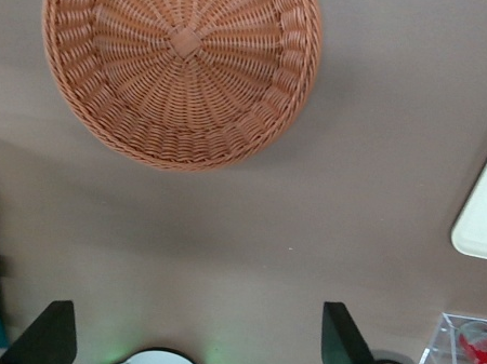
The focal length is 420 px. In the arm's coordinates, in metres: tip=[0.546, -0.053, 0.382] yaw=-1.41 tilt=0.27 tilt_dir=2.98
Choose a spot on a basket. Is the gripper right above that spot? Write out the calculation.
Basket: pixel (182, 35)
Where the gripper would land: (247, 92)
Offset right in the picture ≈ -0.074 m
Offset up in the picture ≈ 0.066 m
Picture right, in the arm's axes = (cos(yaw), sin(yaw)) = (cos(-1.41), sin(-1.41)) = (0.160, -0.987)
Picture up, in the arm's axes = (-sin(yaw), cos(yaw)) = (0.987, 0.160)
Move = offset right · picture right + offset up · picture up = -0.074 · (0.160, -0.987) + 0.066 · (0.987, 0.160) = (0.053, 0.084) m
Goal = tip + move = (0.546, -0.053) + (0.053, 0.084) = (0.599, 0.031) m
Distance to move = √(0.053² + 0.084²) = 0.099 m
Lined up (within 0.02 m)? 0.099 ≥ 0.02, so no
